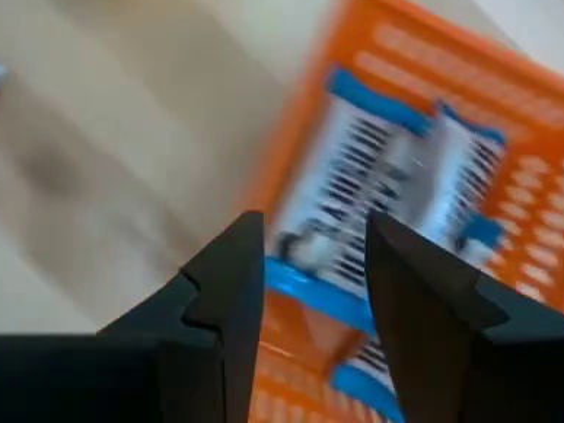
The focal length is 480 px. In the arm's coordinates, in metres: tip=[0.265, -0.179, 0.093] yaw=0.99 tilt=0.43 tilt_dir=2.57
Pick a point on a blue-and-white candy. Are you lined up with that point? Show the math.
Blue-and-white candy: at (378, 175)
Going straight down, the gripper lands at: (307, 218)
Error right in the picture ~ 0.029 m
Error up in the picture ~ 0.018 m
Picture right, in the arm's axes = (cos(yaw), sin(yaw)) = (cos(0.99), sin(0.99)) = (0.549, 0.836)
Picture up, in the arm's axes = (-sin(yaw), cos(yaw)) = (-0.836, 0.549)
Move = error right * picture right + error up * picture up = 0.029 * (0.549, 0.836) + 0.018 * (-0.836, 0.549) = (0.001, 0.034) m
Target = tip + move = (0.265, -0.179) + (0.001, 0.034) = (0.266, -0.145) m
Distance to move = sqrt(0.001**2 + 0.034**2) = 0.034 m
Lined up (within 0.02 m)? 0.034 >= 0.02, so no
